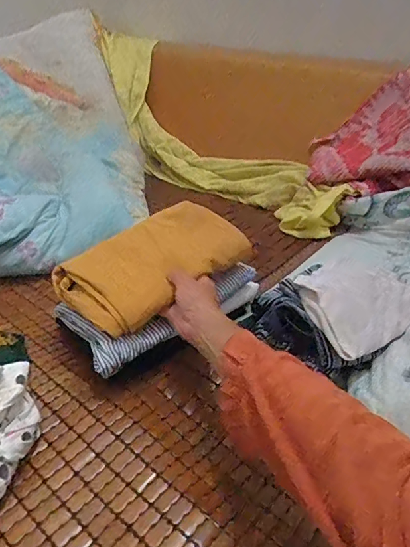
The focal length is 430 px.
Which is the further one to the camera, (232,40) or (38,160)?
(232,40)

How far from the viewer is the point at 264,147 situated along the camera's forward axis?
120.5 cm

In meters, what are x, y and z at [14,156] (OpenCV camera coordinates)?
(-0.388, -0.238, 0.879)

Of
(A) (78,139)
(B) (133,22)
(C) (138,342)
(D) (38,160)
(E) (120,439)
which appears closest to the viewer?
(E) (120,439)

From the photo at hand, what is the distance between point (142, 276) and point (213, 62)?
80.1cm

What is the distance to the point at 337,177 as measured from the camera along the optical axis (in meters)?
0.930

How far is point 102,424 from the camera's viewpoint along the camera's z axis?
0.506m

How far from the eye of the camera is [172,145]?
48.09 inches

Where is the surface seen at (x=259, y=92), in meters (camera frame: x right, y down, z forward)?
(0.133, -0.444, 1.059)

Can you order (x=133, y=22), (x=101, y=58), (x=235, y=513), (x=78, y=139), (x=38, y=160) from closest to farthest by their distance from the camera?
(x=235, y=513)
(x=38, y=160)
(x=78, y=139)
(x=101, y=58)
(x=133, y=22)

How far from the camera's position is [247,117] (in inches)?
45.72

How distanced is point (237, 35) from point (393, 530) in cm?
115.4

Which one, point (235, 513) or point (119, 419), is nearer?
point (235, 513)

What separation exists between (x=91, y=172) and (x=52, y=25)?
0.755m

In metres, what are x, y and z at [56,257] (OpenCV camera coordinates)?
(-0.270, -0.028, 0.780)

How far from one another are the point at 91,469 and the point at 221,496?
5.58 inches

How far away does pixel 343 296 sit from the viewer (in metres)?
0.558

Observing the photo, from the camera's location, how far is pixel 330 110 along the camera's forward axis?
877 millimetres

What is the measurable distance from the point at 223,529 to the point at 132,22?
1.571 meters

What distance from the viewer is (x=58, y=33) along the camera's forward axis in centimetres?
130.6

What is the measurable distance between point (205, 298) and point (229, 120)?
0.871 m

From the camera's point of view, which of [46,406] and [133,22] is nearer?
[46,406]

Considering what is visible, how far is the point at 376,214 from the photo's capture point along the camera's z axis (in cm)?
87.2
